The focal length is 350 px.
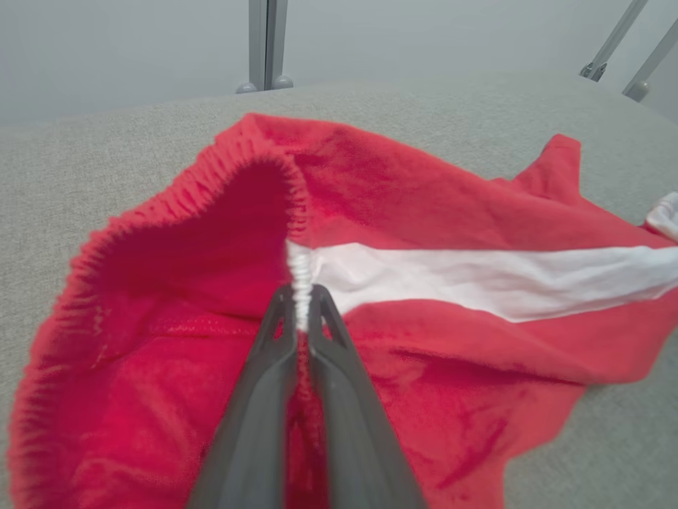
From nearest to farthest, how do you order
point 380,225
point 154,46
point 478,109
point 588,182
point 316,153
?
1. point 316,153
2. point 380,225
3. point 588,182
4. point 478,109
5. point 154,46

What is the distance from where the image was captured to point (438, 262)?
144 millimetres

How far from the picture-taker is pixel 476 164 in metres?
0.27

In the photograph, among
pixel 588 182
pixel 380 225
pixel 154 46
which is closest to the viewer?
pixel 380 225

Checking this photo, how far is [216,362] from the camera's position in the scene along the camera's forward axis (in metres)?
0.12

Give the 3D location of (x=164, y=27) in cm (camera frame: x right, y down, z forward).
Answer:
(-24.4, -32.0, 47.2)

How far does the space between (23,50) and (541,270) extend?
605mm

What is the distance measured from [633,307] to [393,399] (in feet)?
0.41

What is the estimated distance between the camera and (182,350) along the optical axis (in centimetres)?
12.3

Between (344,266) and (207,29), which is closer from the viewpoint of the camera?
(344,266)

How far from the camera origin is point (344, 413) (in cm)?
6.5

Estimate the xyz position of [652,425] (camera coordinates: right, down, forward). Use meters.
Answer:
(0.144, 0.079, 0.159)

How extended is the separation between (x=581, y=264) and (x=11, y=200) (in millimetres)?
286

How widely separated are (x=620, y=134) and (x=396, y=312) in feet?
1.29

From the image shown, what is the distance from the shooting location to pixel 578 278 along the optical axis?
151 mm

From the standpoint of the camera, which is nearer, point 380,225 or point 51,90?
point 380,225

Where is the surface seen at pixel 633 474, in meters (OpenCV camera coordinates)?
(0.124, 0.093, 0.144)

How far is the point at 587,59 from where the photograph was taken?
3.380 ft

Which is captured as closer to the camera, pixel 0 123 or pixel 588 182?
pixel 588 182

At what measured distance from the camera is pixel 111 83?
0.48 meters

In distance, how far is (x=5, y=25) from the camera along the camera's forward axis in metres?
0.38

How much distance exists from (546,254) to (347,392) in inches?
4.75

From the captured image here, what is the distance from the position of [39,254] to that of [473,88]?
16.77 inches
